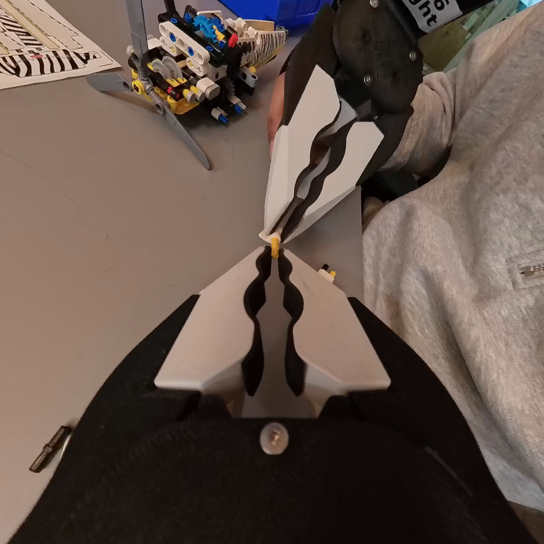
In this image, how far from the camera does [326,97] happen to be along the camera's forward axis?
0.485ft

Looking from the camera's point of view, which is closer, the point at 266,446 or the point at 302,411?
the point at 266,446

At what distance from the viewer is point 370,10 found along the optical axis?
14.5 cm

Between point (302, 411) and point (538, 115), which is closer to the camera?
point (302, 411)

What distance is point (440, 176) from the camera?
273 mm

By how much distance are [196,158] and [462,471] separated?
0.777 ft

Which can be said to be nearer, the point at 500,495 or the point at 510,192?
the point at 500,495

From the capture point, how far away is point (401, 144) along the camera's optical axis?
29.9cm

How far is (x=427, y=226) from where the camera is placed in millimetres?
219

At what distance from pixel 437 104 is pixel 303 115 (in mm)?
238

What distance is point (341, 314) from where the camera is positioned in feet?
0.281

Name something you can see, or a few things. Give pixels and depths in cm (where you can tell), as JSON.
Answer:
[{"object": "part-built lego helicopter", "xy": [195, 65], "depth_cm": 18.9}, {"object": "grey table", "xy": [82, 232], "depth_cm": 15.3}, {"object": "sticker sheet", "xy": [34, 43], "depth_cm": 20.2}, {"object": "thin yellow axle", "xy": [274, 244]}]

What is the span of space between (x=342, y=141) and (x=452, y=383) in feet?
0.607

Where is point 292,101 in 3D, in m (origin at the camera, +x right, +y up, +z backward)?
(0.012, 0.099, -0.142)

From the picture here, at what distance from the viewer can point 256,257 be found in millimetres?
120

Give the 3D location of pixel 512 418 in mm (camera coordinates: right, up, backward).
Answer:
(135, -82, -133)

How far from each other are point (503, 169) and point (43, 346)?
32.9cm

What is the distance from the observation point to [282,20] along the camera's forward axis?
0.346m
